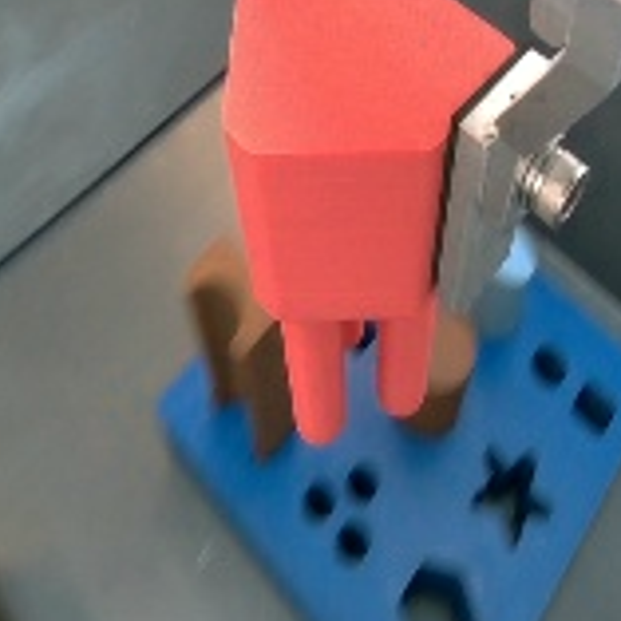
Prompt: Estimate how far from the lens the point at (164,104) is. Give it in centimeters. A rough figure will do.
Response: 55

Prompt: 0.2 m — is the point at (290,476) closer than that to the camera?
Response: No.

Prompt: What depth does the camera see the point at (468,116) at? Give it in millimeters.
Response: 106

